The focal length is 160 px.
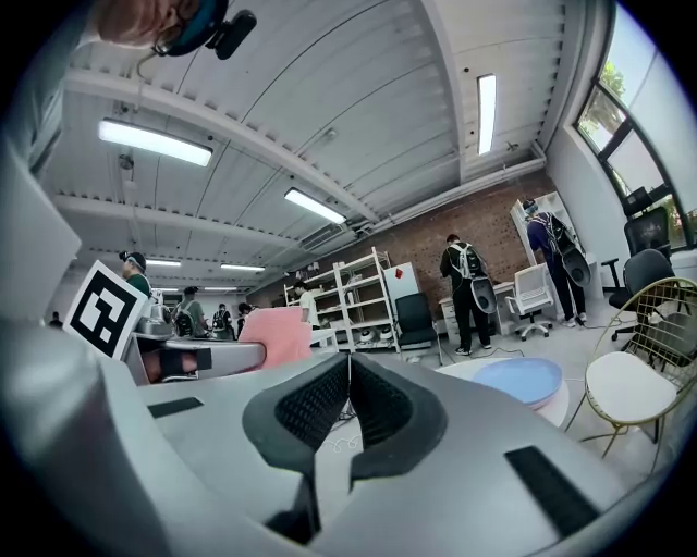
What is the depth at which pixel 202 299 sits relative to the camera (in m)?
4.286

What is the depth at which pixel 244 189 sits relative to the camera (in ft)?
6.461

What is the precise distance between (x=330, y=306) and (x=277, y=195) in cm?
278.2

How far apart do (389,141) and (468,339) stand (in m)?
2.713

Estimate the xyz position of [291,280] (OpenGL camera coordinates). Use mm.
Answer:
(-1817, -286, -4856)

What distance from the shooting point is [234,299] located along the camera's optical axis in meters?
5.241

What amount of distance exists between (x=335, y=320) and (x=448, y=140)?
156.83 inches

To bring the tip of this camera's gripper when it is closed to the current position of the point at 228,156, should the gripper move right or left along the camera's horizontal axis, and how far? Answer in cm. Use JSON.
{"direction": "left", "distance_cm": 138.6}

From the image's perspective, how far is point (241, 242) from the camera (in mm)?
3253

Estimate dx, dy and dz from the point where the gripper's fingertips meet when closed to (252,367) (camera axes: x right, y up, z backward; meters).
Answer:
(-0.094, -0.046, -0.033)

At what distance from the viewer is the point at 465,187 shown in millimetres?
2330

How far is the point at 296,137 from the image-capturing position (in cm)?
147.7

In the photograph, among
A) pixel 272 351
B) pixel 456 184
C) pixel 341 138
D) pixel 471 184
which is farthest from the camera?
pixel 456 184

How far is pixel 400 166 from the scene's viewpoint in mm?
2235

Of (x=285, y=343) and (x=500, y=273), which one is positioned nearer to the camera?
(x=285, y=343)

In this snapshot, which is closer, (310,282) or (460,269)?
(460,269)

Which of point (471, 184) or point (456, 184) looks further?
point (456, 184)

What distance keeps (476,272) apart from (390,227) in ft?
6.779

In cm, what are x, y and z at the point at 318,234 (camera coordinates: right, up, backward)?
(-71.5, 80.7, -356.1)

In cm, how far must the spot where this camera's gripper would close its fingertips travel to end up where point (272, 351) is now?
10.5

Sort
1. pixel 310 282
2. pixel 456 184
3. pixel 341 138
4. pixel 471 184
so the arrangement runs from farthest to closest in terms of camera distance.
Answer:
1. pixel 310 282
2. pixel 456 184
3. pixel 471 184
4. pixel 341 138

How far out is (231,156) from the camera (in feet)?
4.601

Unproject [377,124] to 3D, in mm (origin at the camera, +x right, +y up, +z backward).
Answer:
(300, 1659, -1491)

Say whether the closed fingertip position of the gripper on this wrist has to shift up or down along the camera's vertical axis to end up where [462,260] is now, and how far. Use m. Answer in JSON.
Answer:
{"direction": "up", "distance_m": 0.181}

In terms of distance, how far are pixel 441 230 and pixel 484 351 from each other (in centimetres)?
222.5

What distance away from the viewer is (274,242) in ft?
11.384

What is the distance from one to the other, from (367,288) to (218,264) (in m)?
4.020
